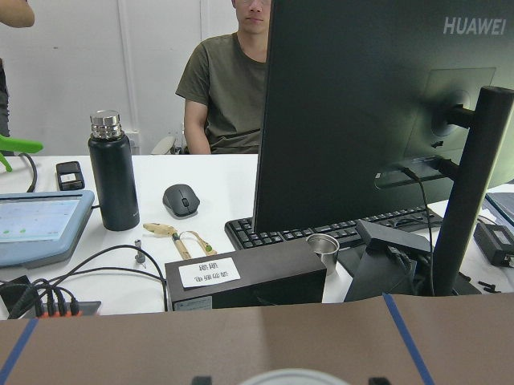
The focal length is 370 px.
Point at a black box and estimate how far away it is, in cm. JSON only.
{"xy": [284, 273], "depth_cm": 53.7}
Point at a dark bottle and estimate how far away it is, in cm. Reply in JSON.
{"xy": [109, 146], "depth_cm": 64.7}
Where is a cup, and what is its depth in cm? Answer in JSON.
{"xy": [324, 245], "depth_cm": 64.6}
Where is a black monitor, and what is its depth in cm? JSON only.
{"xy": [370, 76], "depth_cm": 43.0}
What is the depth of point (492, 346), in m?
0.391
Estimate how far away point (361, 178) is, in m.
0.510
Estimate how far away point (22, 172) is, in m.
0.931
